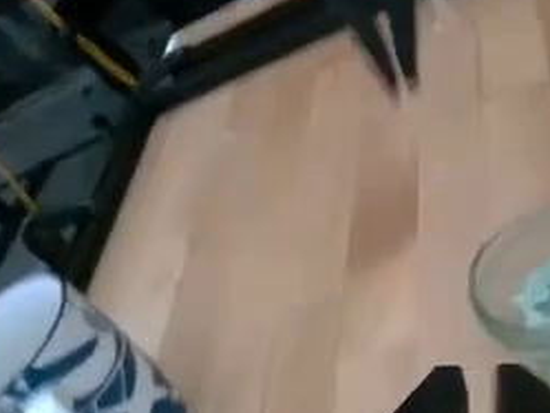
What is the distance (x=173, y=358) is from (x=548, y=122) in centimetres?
27.6

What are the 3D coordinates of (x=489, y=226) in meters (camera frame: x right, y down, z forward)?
(0.118, 0.010, 0.384)

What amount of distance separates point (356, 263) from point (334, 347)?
59 mm

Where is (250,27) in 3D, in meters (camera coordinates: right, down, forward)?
(-0.020, -0.174, 0.738)

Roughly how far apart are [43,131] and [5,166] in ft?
1.001

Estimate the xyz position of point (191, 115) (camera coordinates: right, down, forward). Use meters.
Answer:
(-0.075, -0.084, 0.715)

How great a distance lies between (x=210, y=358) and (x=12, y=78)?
11.987 feet

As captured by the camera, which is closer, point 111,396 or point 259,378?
point 111,396

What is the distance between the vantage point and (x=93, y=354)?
0.364 meters

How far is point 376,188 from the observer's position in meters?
0.466

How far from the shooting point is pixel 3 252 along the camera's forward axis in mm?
3183

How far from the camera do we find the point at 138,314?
527mm

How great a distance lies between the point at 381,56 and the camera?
0.762ft

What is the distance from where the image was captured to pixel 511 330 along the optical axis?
0.898 feet

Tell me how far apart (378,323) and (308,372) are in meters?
0.047

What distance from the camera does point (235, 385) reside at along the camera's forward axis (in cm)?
41.6

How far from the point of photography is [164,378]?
0.422 m

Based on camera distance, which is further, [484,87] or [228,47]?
[228,47]

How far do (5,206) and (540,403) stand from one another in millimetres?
3405

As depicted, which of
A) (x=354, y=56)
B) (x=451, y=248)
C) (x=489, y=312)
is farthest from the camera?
(x=354, y=56)

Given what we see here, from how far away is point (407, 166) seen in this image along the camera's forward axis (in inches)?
18.27

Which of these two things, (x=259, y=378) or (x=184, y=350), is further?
(x=184, y=350)

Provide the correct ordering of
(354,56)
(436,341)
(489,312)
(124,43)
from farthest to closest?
1. (124,43)
2. (354,56)
3. (436,341)
4. (489,312)
